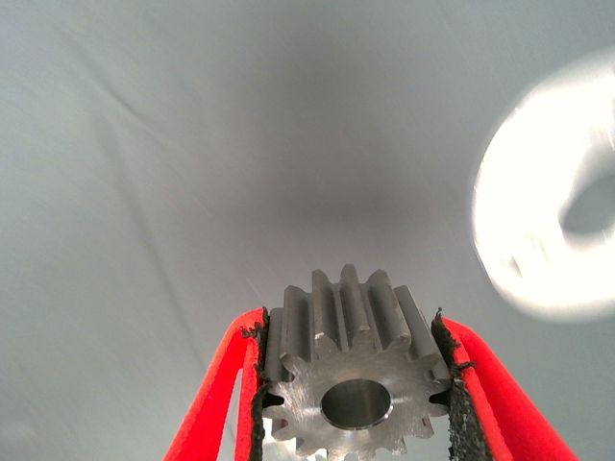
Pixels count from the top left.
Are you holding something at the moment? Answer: Yes, I am.
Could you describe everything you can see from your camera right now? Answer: My red gripper fingers, with ragged black pads, are holding a grey metal gear with a round hole through its centre. Behind it is a plain grey surface, out of focus. On the right is a blurry, bright white ring-shaped object, partly cut off by the edge of the view.
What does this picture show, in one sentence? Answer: It shows a grey metal gear held between my red gripper fingers, above a grey surface with a blurry white ring-shaped object to the right.
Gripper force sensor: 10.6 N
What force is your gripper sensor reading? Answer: My gripper force sensor reads 10.6 N.
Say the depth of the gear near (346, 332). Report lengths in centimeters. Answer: About 7.6 centimeters
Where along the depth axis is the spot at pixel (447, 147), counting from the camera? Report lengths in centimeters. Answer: About 19.2 centimeters
